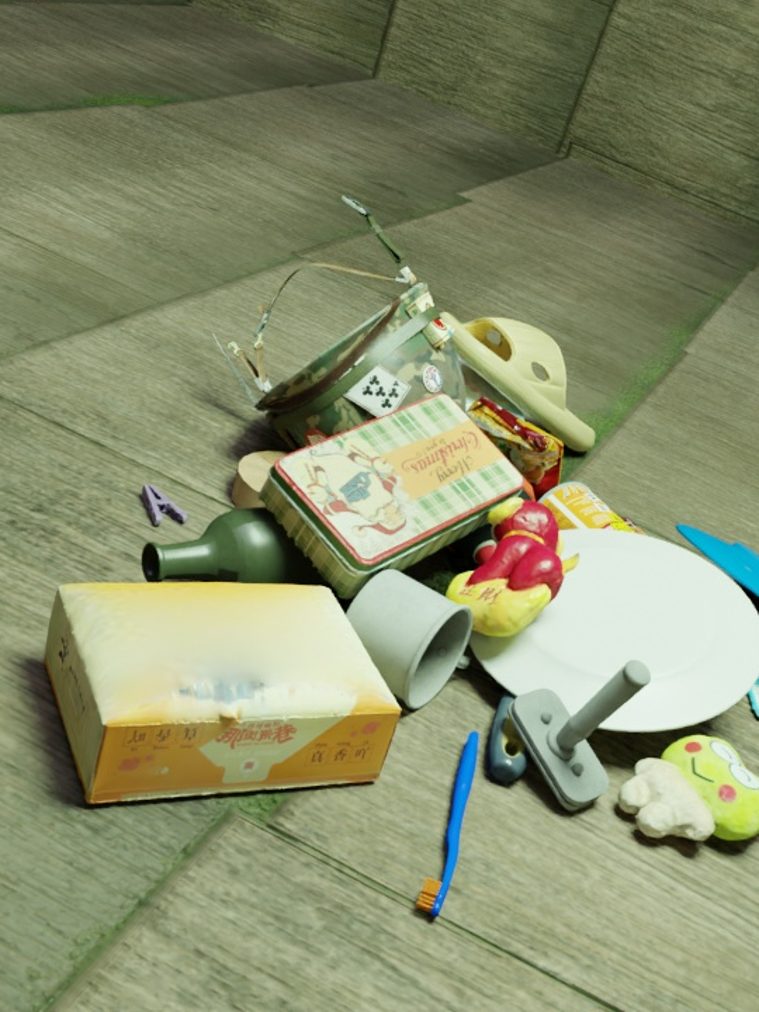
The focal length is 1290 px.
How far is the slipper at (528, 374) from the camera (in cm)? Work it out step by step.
Opposite edges: (441, 314), (593, 445)
Actual span parallel to the image plane ≈ 21.4 cm
Span in pixels = √((593 - 441)² + (445 - 314)²) = 201 px
Distance from the camera = focal length · actual span / span in pixels = 1290 · 21.4 / 201 = 137.3 cm
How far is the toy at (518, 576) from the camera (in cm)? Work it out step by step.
Opposite edges: (549, 509), (476, 633)
Actual span parallel to the image plane ≈ 11.2 cm
Span in pixels = √((549 - 476)² + (633 - 509)²) = 144 px
Distance from the camera = focal length · actual span / span in pixels = 1290 · 11.2 / 144 = 100.3 cm
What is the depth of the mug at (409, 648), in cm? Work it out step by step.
Opposite edges: (349, 604), (451, 674)
Actual span parallel to the image plane ≈ 9.2 cm
Span in pixels = √((451 - 349)² + (674 - 604)²) = 124 px
Distance from the camera = focal length · actual span / span in pixels = 1290 · 9.2 / 124 = 95.7 cm
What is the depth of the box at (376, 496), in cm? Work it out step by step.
Opposite edges: (292, 539), (487, 435)
Actual span parallel to the image plane ≈ 17.5 cm
Span in pixels = √((487 - 292)² + (539 - 435)²) = 221 px
Distance from the camera = focal length · actual span / span in pixels = 1290 · 17.5 / 221 = 102.1 cm
